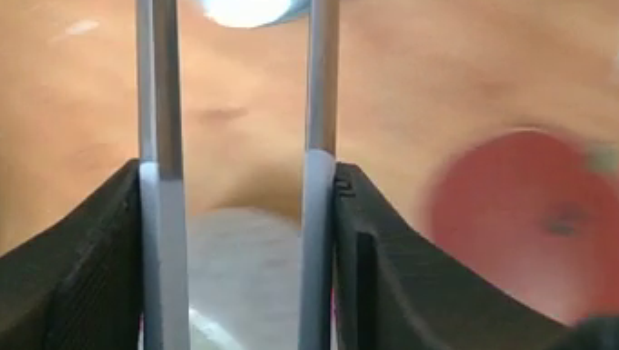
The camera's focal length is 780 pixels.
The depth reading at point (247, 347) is two hundred forty-two millimetres.
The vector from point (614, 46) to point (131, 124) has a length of one hundred ninety-five millimetres.
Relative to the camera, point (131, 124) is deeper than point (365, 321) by two hundred forty-one millimetres.
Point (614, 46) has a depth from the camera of two hundred fifty-nine millimetres.
